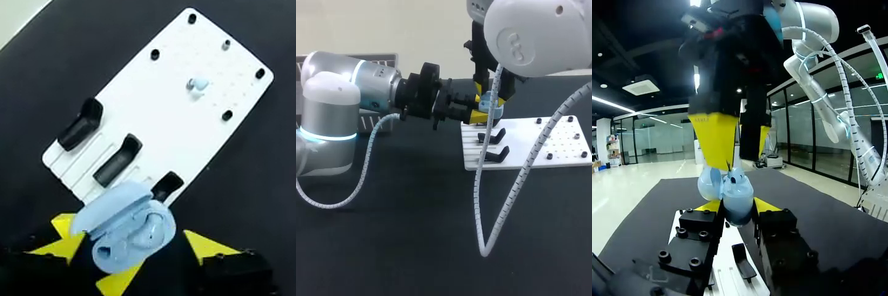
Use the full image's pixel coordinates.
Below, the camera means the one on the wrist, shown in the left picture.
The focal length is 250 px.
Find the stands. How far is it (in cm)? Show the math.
Location: (122, 152)
Opposite edges: (98, 183), (138, 138)
Apparent size = √((138 - 98)² + (183 - 138)²) = 60 px
True size ≈ 6.7 cm
Distance = focal length · true size / apparent size = 250 · 6.7 / 60 = 27.9 cm
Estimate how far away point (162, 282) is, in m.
0.285
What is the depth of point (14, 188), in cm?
30.5
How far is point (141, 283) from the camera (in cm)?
28.5
